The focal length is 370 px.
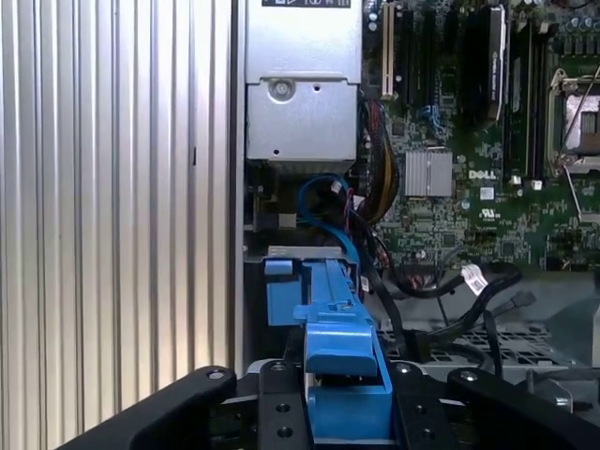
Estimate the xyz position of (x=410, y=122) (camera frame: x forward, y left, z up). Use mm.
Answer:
(350, -104, 102)

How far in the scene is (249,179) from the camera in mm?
236

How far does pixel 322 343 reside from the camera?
104 millimetres

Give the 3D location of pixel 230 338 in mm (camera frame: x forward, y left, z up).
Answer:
(386, 74, -114)

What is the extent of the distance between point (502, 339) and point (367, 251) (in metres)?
0.172

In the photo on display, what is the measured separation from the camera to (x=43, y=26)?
1.222ft

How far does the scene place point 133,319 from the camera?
0.385m

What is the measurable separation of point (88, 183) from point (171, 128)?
0.333ft

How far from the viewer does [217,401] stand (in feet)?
0.328

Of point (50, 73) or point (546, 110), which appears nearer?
point (546, 110)

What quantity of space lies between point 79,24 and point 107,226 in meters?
0.207

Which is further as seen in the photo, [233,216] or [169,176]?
[169,176]

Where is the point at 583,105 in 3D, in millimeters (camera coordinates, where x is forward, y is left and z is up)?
(346, -267, 117)

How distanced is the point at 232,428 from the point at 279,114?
0.533 feet

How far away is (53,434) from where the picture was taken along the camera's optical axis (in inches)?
15.35

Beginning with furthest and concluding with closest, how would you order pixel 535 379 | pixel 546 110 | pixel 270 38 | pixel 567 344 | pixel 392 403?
pixel 546 110 → pixel 567 344 → pixel 535 379 → pixel 270 38 → pixel 392 403

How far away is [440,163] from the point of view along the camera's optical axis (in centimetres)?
34.5

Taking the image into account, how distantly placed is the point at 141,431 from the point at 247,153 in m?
0.158

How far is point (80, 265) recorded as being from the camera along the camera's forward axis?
38.1 centimetres

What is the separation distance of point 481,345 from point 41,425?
45.3 centimetres

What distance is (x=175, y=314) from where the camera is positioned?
15.17 inches

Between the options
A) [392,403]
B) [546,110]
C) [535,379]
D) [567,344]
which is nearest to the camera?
[392,403]

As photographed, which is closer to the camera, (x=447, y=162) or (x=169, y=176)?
(x=447, y=162)
